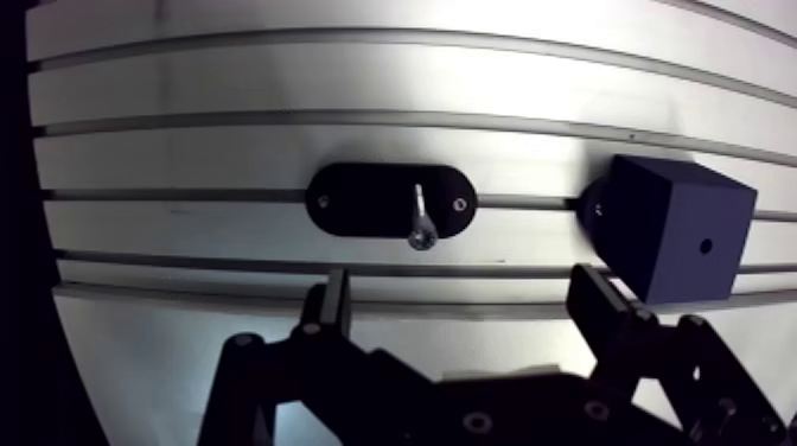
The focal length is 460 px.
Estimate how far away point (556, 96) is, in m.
0.259
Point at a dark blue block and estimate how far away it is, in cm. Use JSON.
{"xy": [664, 273], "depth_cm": 22.4}
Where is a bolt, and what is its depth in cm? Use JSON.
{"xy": [419, 220], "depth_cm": 23.9}
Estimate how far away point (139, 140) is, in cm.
26.9
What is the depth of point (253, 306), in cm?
30.3
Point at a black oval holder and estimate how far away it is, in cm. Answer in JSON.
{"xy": [355, 199], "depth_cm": 26.5}
